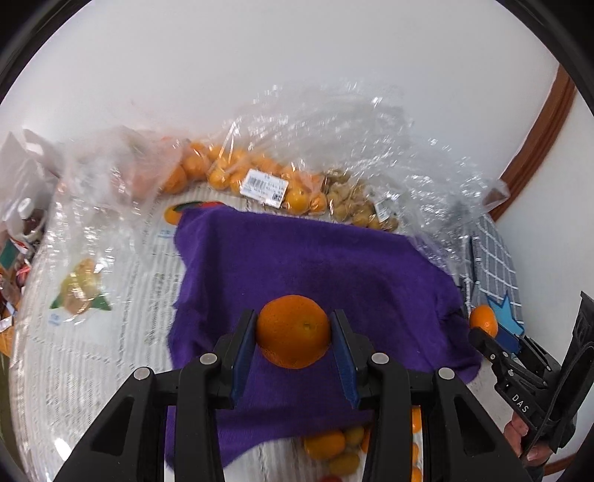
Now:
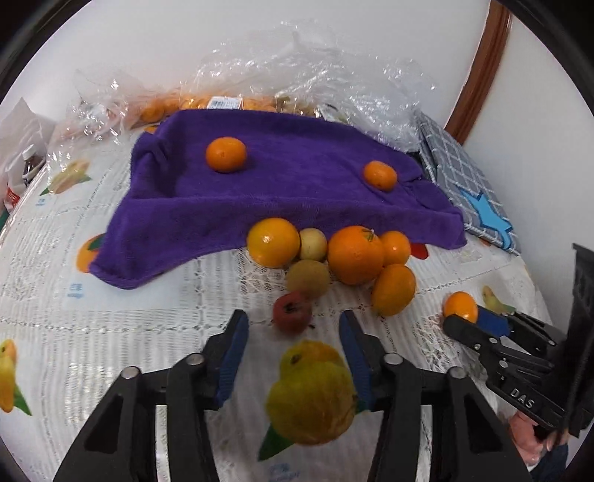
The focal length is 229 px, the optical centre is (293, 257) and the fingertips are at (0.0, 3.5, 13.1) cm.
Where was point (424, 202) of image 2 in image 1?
[453, 340]
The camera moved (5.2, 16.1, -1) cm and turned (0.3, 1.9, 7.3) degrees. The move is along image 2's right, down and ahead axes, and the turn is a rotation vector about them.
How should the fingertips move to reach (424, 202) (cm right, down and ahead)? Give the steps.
Same point in image 1: (453, 340)
Lens distortion: too large to triangulate
Depth by eye ≈ 26.3 cm
Right of the camera ≈ 17.4 cm
Down from the camera ≈ -7.3 cm
Offset = (right, down, depth) − fingertips = (17.4, -7.3, 26.3) − (0.0, 3.5, 13.1) = (17.4, -10.8, 13.2) cm
Between the fingers? no
